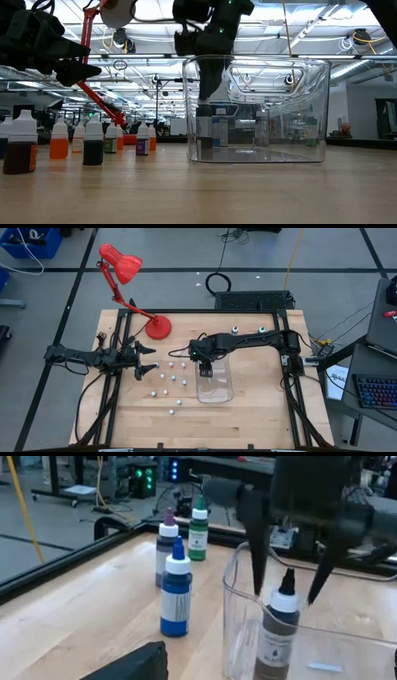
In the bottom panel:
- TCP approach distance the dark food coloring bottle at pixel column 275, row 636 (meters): 0.186
